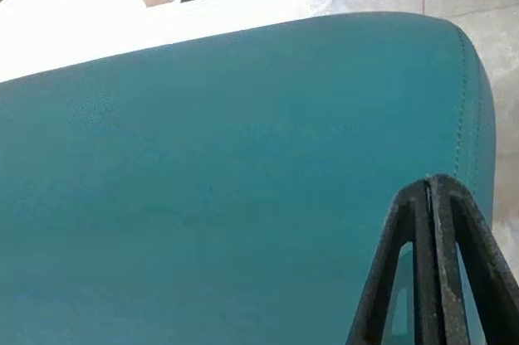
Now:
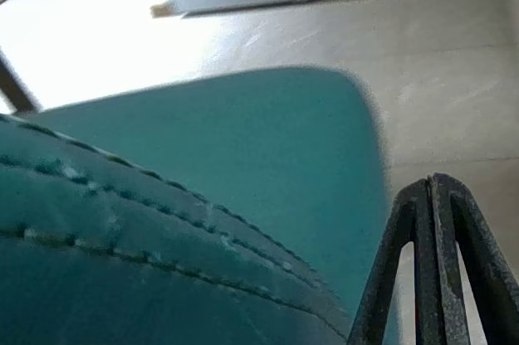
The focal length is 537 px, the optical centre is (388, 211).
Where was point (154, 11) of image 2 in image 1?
[146, 1]
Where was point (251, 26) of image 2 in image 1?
[251, 5]
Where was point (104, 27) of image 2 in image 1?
[98, 22]
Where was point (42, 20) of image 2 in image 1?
[36, 20]
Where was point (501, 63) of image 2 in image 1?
out of view
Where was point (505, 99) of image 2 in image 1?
out of view
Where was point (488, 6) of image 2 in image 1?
out of view
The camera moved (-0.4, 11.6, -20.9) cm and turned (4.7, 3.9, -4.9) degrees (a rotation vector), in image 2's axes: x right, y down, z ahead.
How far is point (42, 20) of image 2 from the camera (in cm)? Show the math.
Same point in image 1: (36, 20)
Lens distortion: too large to triangulate
Depth by eye ≈ 251.7 cm
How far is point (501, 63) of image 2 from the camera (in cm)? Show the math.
Same point in image 1: out of view, so can't triangulate
Depth by eye ≈ 160.7 cm
